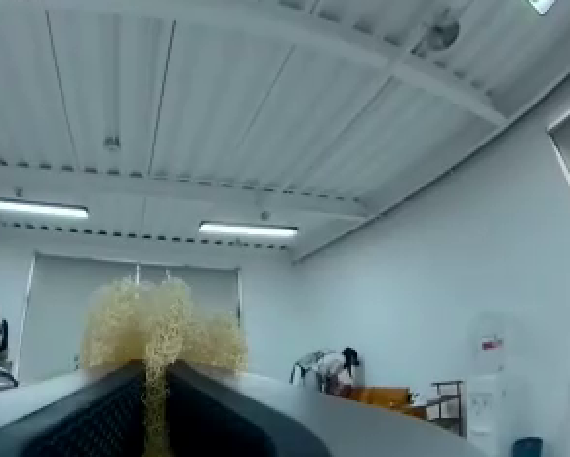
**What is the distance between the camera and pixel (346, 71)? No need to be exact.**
In this image, the depth of pixel (346, 71) is roughly 1.9 meters.

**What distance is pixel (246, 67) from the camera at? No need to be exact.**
Pixel (246, 67) has a depth from the camera of 1.7 meters.

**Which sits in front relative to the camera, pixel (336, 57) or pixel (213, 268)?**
In the depth comparison of pixel (336, 57) and pixel (213, 268), the closer one is pixel (336, 57).

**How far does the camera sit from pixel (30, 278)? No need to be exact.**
The image puts pixel (30, 278) at a depth of 3.1 meters.

